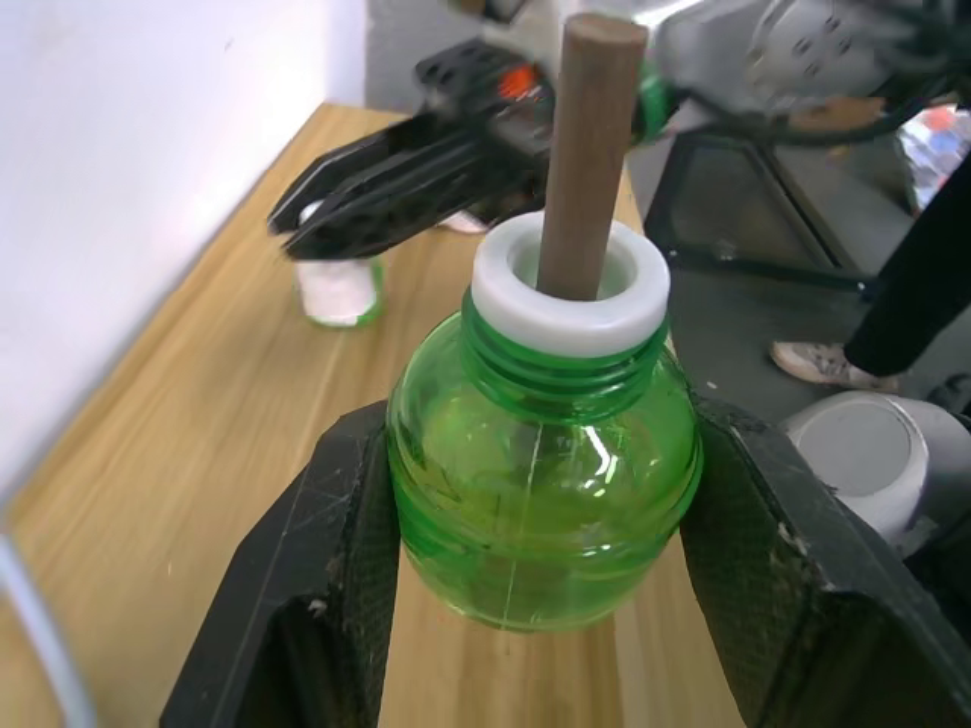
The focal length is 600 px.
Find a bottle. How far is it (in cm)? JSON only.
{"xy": [543, 446], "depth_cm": 6.9}
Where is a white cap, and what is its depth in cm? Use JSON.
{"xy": [584, 329], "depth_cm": 6.0}
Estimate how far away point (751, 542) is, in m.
0.067
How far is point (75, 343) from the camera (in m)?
0.254
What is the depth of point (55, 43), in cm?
22.5
